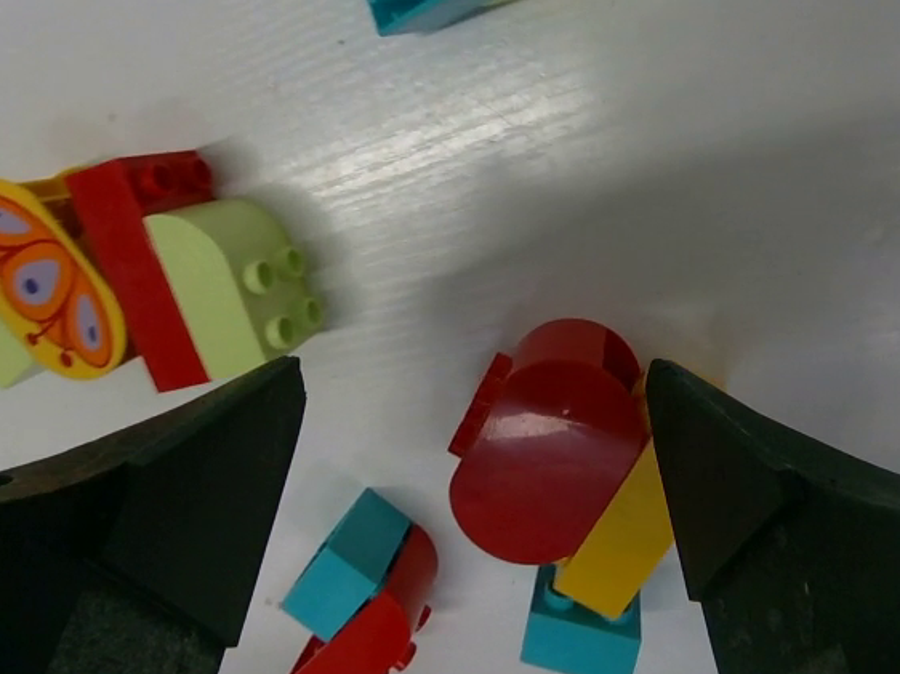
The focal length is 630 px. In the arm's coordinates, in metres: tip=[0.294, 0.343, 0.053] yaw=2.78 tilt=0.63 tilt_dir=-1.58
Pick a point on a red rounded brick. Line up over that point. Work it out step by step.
Red rounded brick: pixel (551, 458)
Going straight down, the gripper lands at: (509, 328)
Gap right in the image ~ 0.019 m
Gap up in the image ~ -0.020 m
Image right, in the arm's axes = (cos(yaw), sin(yaw)) = (cos(2.78), sin(2.78)) = (-0.935, 0.354)
Image up, in the arm's axes = (-sin(yaw), cos(yaw)) = (-0.354, -0.935)
Move = gap right * image right + gap up * image up = 0.019 * (-0.935, 0.354) + (-0.020) * (-0.354, -0.935) = (-0.011, 0.025) m
New position = tip + move = (0.294, 0.343) + (-0.011, 0.025) = (0.283, 0.368) m
Length of the move = sqrt((-0.011)**2 + 0.025**2) = 0.027 m
Already lined up (within 0.02 m)? 0.027 >= 0.02, so no
